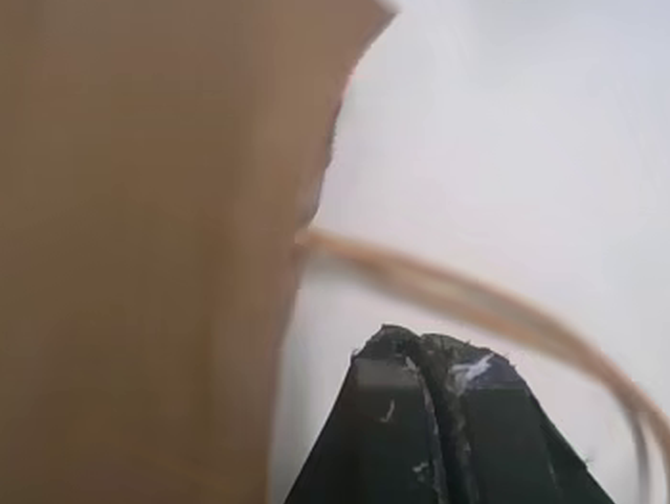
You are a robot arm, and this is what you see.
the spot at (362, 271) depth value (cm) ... 17.4
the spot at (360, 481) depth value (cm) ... 6.5
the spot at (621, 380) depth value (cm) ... 17.5
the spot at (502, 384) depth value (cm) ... 7.6
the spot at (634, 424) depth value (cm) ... 17.2
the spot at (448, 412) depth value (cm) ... 7.2
